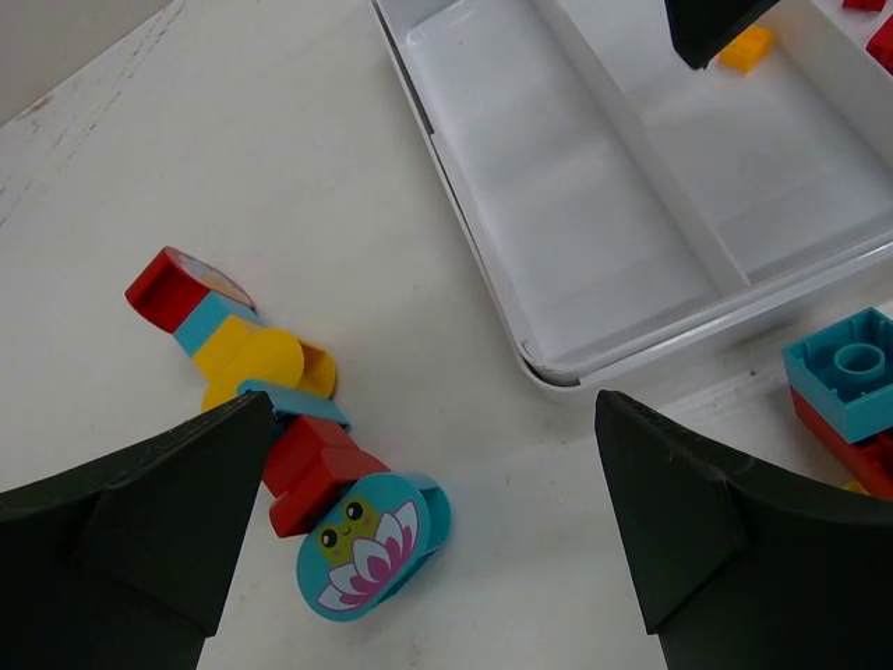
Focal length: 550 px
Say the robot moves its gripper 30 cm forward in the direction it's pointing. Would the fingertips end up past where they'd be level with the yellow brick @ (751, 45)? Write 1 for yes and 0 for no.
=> 1
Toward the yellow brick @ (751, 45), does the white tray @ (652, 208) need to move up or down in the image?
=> up
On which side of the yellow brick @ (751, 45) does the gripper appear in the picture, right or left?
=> left
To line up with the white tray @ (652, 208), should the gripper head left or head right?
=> right
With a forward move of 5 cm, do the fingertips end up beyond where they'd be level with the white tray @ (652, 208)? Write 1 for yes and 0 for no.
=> 0
